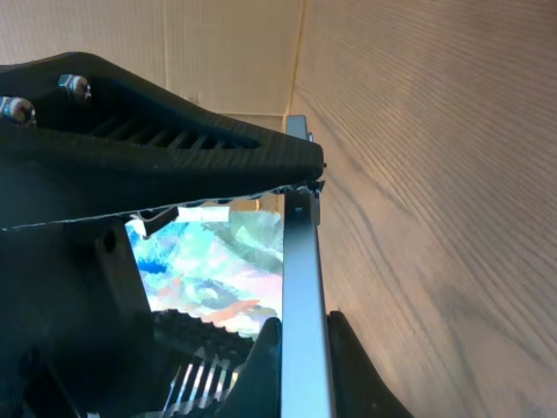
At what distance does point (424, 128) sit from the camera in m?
0.305

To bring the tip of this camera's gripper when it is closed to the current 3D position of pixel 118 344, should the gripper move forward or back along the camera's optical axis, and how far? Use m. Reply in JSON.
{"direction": "forward", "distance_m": 0.046}

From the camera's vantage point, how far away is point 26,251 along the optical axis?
0.104m

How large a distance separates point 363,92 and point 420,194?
0.153 metres

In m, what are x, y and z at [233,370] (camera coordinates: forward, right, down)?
(0.137, -0.016, 0.059)

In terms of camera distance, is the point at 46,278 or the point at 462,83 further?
the point at 462,83

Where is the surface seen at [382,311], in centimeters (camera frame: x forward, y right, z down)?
(38.0, 10.6, 10.5)

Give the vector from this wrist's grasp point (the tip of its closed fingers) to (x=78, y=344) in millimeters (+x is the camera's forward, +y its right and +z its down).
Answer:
(30, -69, 10)

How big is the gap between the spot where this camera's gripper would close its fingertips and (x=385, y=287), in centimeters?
30.1

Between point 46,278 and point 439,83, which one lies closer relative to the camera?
point 46,278

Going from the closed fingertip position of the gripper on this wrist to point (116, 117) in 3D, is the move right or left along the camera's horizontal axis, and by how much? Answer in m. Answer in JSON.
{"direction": "left", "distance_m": 0.044}

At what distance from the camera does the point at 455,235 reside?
0.891ft

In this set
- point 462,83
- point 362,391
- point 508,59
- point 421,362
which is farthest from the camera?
point 421,362

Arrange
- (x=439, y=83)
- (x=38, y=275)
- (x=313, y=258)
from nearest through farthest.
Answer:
(x=313, y=258) → (x=38, y=275) → (x=439, y=83)

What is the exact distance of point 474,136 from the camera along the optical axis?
0.825ft

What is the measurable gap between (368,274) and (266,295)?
60.6cm

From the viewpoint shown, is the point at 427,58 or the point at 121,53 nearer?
the point at 427,58

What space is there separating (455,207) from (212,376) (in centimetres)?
21.3

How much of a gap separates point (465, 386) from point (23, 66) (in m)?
0.307

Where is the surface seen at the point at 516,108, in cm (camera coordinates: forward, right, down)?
(21.6, 14.2, -6.0)

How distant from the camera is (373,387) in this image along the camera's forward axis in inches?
2.54

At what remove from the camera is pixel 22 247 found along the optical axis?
103 mm

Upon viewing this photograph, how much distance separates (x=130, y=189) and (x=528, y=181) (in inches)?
8.78

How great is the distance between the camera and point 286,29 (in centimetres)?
62.2

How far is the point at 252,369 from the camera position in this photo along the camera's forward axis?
0.071 m

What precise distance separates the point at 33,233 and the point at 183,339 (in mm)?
69

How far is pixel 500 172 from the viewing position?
23.0 cm
